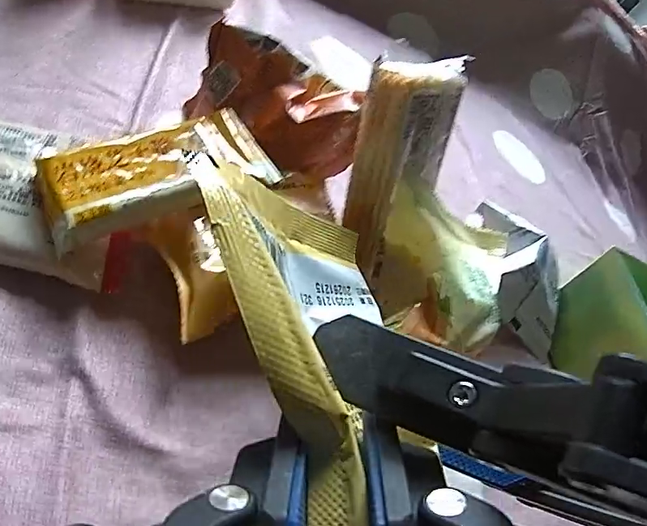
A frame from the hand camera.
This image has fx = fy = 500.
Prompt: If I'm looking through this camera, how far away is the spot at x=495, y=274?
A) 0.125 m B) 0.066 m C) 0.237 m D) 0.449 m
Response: C

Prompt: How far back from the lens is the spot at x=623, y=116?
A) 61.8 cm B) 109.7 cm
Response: A

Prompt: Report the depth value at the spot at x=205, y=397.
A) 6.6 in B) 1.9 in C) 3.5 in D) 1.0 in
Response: A

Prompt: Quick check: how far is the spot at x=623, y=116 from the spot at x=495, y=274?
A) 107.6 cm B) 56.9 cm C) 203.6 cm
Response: B

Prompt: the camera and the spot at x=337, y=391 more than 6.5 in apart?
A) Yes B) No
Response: B

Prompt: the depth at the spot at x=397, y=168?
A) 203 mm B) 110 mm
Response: A

